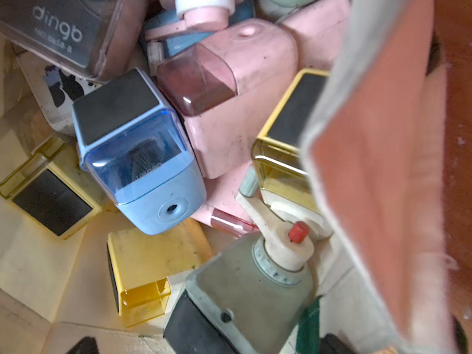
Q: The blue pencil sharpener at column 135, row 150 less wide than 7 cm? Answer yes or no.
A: yes
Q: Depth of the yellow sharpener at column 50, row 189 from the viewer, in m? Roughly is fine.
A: about 0.18 m
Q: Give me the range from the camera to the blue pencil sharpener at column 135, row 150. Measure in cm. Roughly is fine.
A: about 13 cm
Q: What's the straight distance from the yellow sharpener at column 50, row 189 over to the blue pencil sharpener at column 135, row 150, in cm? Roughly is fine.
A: about 9 cm
